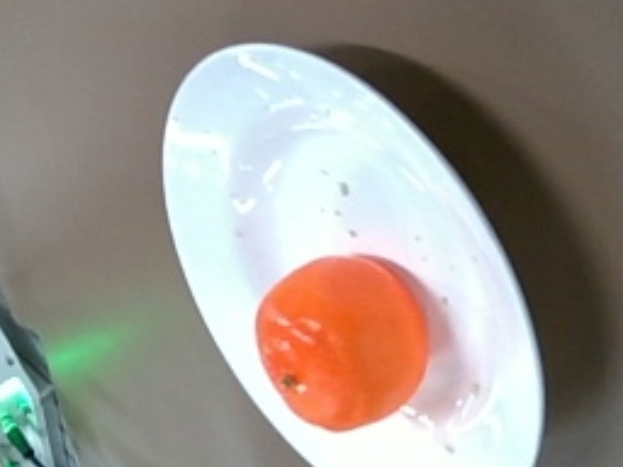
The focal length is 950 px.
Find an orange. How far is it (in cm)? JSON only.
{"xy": [341, 341], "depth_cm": 36.1}
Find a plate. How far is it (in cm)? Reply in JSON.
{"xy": [264, 152], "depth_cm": 41.8}
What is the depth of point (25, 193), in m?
0.720
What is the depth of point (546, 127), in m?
0.301
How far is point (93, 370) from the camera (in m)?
0.759
